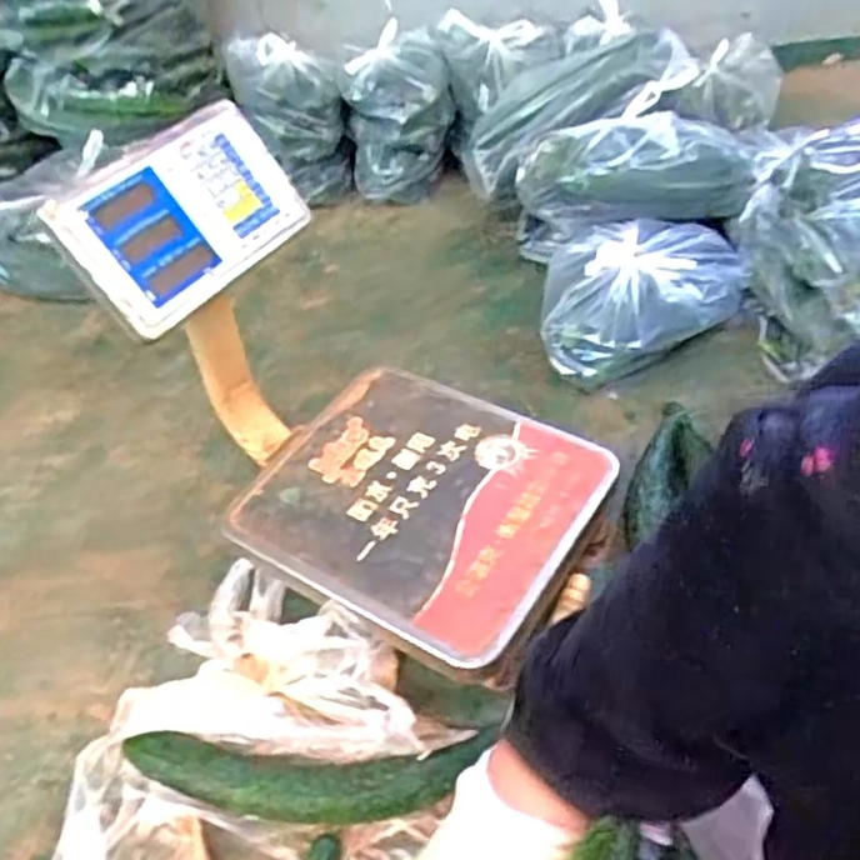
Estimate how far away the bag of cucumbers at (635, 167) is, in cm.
117.5
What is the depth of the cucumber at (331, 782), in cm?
73.4
